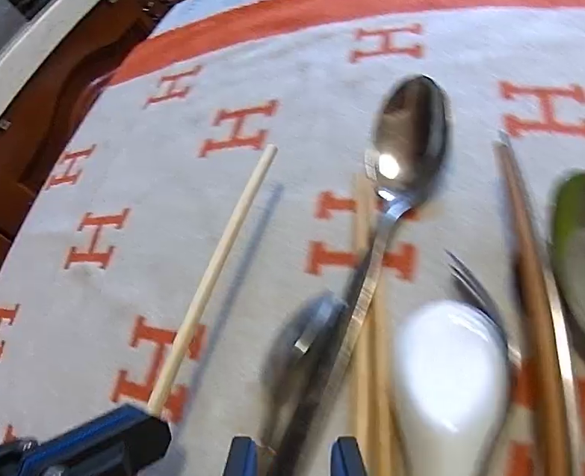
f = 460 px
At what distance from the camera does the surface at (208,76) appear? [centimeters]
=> 33.4 centimeters.
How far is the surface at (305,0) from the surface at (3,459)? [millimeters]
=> 378 millimeters.
